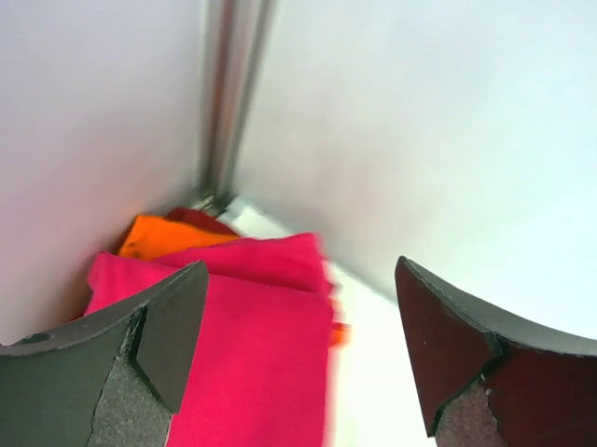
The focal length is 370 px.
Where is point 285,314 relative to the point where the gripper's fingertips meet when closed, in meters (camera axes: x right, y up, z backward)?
(-0.011, -0.047, -0.118)

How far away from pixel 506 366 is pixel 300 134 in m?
0.254

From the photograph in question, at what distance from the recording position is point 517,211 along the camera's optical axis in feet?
0.790

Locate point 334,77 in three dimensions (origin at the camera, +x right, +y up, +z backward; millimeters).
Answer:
(20, 96, -237)

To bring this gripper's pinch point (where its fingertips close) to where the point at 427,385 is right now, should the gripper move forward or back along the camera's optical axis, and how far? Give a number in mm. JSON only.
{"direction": "back", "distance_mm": 38}

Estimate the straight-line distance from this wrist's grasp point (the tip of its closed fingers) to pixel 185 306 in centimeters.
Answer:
4.8

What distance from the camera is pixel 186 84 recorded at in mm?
238

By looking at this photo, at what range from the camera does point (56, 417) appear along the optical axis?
0.202 feet

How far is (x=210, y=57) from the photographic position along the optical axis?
0.238 metres

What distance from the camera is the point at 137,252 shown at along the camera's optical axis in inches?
11.79

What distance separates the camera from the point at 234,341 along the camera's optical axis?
25.8cm

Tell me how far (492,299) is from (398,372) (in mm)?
126

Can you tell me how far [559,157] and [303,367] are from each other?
0.207 meters

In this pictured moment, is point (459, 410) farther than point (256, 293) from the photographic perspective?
No

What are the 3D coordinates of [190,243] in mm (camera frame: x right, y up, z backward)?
(-98, -16, -318)

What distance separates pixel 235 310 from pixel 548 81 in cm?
23.1

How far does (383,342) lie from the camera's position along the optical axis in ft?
1.285

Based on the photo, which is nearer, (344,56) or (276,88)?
(344,56)

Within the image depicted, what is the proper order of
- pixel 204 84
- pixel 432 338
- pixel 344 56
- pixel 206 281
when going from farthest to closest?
pixel 204 84 > pixel 344 56 > pixel 206 281 > pixel 432 338

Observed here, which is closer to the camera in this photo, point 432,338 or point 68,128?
point 432,338

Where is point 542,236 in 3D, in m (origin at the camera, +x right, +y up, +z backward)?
(0.162, -0.007, -0.245)

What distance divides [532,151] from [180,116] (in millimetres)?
227

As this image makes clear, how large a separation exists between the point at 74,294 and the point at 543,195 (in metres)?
0.343

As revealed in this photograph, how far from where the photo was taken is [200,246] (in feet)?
1.055

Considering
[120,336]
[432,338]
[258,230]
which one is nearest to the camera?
[120,336]

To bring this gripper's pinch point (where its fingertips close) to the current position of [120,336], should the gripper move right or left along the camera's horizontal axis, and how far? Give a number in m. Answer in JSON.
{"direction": "left", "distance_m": 0.039}

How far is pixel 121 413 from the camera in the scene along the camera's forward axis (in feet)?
0.264
